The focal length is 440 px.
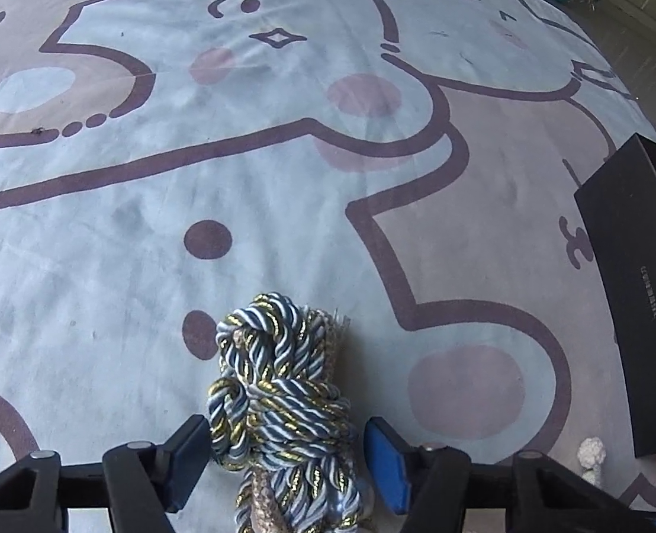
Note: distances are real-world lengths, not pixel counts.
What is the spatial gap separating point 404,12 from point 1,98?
0.314 m

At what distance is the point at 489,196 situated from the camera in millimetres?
238

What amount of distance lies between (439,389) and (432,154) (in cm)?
13.3

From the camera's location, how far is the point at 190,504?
0.443 ft

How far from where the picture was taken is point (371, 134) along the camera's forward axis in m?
0.238

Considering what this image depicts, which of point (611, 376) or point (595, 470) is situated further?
point (611, 376)

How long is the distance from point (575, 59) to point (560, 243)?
30.3cm

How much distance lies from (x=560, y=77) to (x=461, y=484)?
407 millimetres

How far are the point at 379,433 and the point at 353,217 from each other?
4.36 inches

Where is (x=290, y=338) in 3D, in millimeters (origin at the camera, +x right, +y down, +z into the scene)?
(-11, 22, 135)

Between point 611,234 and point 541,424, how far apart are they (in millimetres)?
127

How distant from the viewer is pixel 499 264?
0.710 ft

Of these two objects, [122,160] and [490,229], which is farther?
[490,229]

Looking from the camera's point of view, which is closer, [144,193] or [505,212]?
[144,193]

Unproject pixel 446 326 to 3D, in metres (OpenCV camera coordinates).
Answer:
(0.053, 0.026, 0.192)

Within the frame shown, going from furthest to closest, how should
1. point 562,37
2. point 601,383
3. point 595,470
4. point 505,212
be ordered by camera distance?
point 562,37, point 505,212, point 601,383, point 595,470

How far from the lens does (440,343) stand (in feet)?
0.615

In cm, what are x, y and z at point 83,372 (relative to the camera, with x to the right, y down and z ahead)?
(-9.5, 3.9, 14.9)

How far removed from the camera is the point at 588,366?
0.203 metres

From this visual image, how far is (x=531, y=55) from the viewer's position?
358mm

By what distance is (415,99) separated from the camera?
265 mm

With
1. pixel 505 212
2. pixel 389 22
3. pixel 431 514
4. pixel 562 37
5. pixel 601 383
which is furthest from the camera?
pixel 562 37

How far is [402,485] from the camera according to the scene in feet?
0.317
